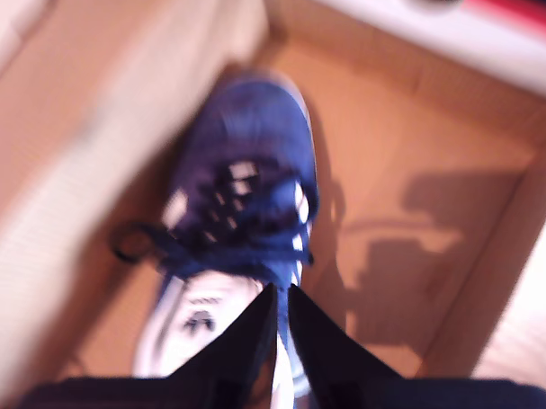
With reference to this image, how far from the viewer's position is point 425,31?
8.52 inches

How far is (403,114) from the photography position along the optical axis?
0.950 feet

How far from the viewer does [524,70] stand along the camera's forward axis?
0.201 m

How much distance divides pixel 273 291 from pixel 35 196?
0.140m

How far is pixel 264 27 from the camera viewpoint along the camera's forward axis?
0.977ft

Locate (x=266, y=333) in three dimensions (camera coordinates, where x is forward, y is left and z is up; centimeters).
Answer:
(9.9, 0.2, -3.1)

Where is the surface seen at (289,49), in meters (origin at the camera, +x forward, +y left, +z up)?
(0.308, -0.012, 0.116)

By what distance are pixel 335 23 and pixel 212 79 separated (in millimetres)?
88

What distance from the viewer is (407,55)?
25.0 centimetres

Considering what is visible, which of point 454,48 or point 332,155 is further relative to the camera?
point 332,155

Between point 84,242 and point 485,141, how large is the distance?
268mm

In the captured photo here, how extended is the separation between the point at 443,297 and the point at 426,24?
0.164 meters

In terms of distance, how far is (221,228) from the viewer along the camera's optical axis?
0.758 ft

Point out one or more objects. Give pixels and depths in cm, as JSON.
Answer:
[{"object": "blue shoe", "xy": [242, 173], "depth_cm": 23.9}]

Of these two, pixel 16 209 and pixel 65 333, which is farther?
pixel 65 333

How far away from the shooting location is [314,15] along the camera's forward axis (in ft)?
0.855

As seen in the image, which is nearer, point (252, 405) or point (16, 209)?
point (252, 405)

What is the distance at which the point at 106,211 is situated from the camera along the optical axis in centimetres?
25.0
